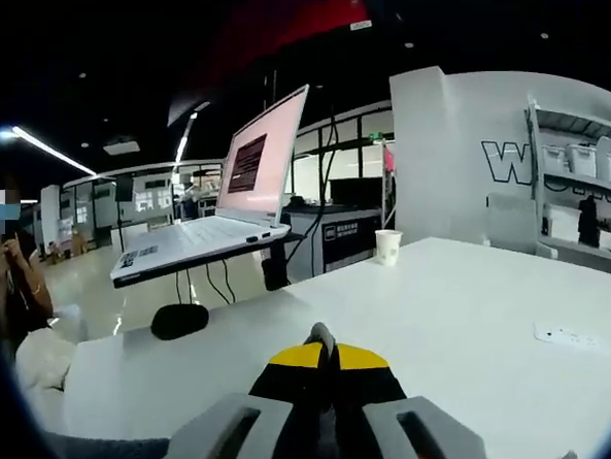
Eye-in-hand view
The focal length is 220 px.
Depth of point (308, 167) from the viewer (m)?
4.640m
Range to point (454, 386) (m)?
0.134m
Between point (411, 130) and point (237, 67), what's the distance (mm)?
2422mm
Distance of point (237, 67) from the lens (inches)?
12.5in
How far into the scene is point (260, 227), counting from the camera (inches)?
13.0in
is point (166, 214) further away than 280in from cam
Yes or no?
no
